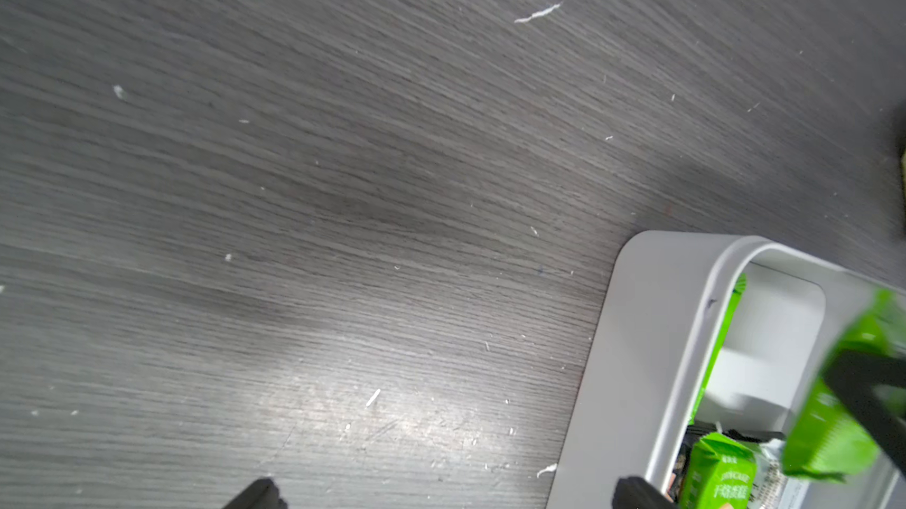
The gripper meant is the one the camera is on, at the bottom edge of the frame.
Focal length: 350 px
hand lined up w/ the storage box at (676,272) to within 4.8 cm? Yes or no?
no
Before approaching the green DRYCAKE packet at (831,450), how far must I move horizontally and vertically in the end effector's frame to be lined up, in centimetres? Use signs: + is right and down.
[16.6, 3.1]
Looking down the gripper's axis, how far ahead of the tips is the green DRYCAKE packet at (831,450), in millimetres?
44
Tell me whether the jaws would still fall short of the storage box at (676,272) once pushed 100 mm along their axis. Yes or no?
no
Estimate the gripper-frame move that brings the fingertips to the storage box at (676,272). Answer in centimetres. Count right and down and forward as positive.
[10.5, -3.0, 8.0]
